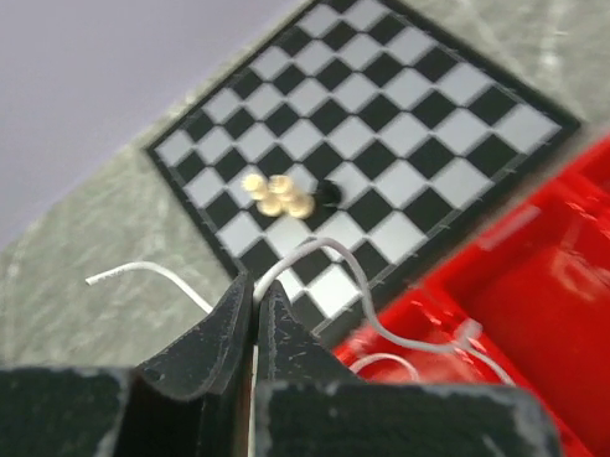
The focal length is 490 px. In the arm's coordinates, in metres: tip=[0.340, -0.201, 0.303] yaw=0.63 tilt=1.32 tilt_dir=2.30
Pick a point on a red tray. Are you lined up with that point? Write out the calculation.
Red tray: at (570, 282)
Where the gripper would land, going straight down: (398, 388)
Offset right in the image: about 0.138 m
Offset up in the image: about 0.072 m
Image right, in the arm's axes = (cos(yaw), sin(yaw)) = (cos(0.63), sin(0.63)) = (0.808, 0.589)
Image up, in the arm's axes = (-sin(yaw), cos(yaw)) = (-0.589, 0.808)
Move = offset right * image right + offset up * image up = 0.138 * (0.808, 0.589) + 0.072 * (-0.589, 0.808) = (0.069, 0.139) m
Goal = tip + move = (0.340, -0.201) + (0.069, 0.139) = (0.409, -0.062) m
Distance to move = sqrt(0.069^2 + 0.139^2) = 0.155 m
Lined up (within 0.02 m)? 0.155 >= 0.02, so no
